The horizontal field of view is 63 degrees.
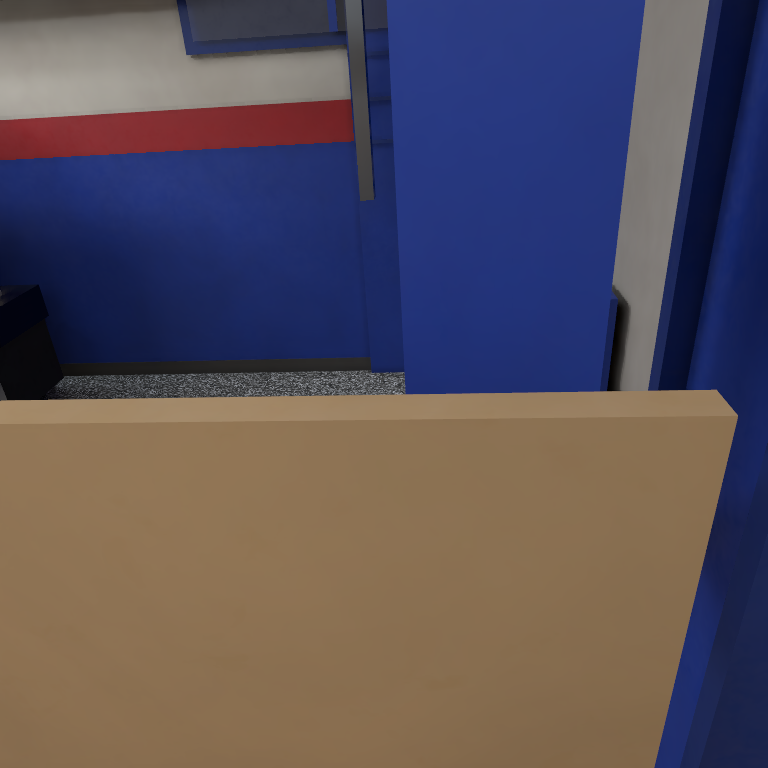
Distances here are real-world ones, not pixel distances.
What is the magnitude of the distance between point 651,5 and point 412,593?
2.14 m

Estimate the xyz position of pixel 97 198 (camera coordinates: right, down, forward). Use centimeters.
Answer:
(-144.5, -93.6, 313.5)

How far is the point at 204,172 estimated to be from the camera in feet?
9.96

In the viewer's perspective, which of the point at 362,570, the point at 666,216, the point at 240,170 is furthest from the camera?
the point at 240,170

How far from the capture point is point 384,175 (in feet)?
9.66

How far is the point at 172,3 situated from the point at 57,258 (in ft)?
4.63

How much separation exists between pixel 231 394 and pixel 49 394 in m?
1.04

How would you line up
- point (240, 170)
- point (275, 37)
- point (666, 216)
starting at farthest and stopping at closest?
point (240, 170), point (275, 37), point (666, 216)

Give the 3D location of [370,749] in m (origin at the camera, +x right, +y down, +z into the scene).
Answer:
(-0.011, 0.298, 0.506)

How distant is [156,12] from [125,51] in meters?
0.23

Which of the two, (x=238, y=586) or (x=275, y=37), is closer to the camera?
(x=238, y=586)

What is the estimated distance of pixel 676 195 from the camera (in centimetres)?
174.0

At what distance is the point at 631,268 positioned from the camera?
2.16 meters

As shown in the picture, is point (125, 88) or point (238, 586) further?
point (125, 88)

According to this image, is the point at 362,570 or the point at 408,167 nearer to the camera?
the point at 362,570

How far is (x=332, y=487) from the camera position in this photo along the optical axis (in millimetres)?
384

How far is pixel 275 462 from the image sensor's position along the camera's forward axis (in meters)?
0.38

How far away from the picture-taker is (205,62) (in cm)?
281.2

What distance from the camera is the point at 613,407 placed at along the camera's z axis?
1.168 ft

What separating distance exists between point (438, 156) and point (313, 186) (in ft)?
8.62

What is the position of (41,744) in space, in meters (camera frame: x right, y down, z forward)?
(-0.296, 0.312, 0.538)

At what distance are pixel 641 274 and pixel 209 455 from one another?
6.466 feet

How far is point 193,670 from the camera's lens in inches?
18.75
